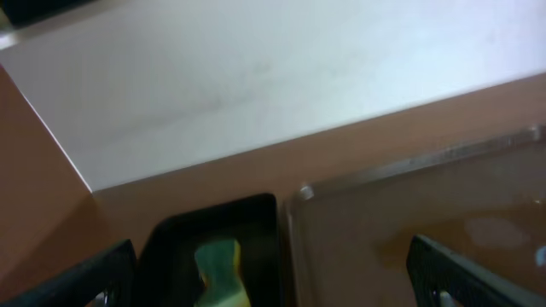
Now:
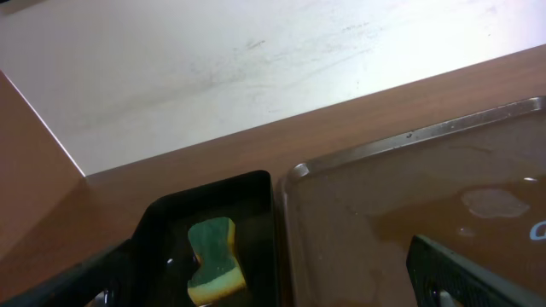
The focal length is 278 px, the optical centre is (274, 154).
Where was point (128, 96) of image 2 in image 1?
[138, 116]
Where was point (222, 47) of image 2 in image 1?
[230, 71]
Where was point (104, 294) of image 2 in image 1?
on the gripper
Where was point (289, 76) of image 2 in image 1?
[294, 99]
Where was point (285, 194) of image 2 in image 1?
[290, 217]
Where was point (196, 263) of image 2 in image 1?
[202, 285]
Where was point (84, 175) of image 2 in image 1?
[91, 191]
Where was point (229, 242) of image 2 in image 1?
[235, 264]
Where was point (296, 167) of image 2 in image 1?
[301, 190]
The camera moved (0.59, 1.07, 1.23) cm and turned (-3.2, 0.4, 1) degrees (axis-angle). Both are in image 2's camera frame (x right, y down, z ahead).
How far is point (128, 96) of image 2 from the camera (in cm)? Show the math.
Same point in image 1: (138, 116)
Lens distortion: small
Corrected for the turn = (138, 116) rotated by (3.2, -0.4, -1) degrees = (134, 102)
Disparity in x = 134 - 128 = 6 px, too small to triangulate
Depth: about 60.7 cm
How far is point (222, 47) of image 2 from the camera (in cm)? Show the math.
Same point in image 1: (230, 71)
Lens distortion: small
Corrected for the turn = (230, 71) rotated by (3.2, -0.4, -1) degrees = (226, 54)
Disparity in y = 54 - 47 = 7 px, too small to triangulate
Depth: about 55.6 cm
